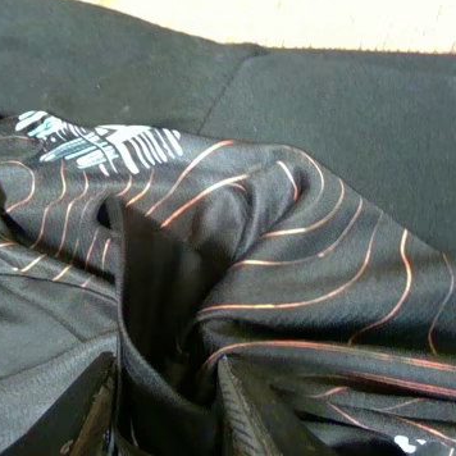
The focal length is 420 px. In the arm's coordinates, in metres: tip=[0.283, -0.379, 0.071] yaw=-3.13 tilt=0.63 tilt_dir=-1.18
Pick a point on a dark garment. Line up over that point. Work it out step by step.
Dark garment: pixel (53, 242)
Where the gripper would land: (191, 357)
Offset right in the picture: about -0.059 m
Offset up in the picture: about 0.038 m
Picture right, in the arm's axes = (cos(yaw), sin(yaw)) = (cos(-3.13), sin(-3.13)) = (-1.000, -0.012)
Picture up, in the arm's axes = (-sin(yaw), cos(yaw)) = (0.012, -1.000)
Move = offset right * picture right + offset up * picture up = -0.059 * (-1.000, -0.012) + 0.038 * (0.012, -1.000) = (0.059, -0.037) m
Goal = tip + move = (0.283, -0.379) + (0.059, -0.037) = (0.342, -0.416) m
Length of the move = sqrt(0.059^2 + (-0.037)^2) = 0.070 m
Already lined up (within 0.02 m)? 0.070 >= 0.02, so no
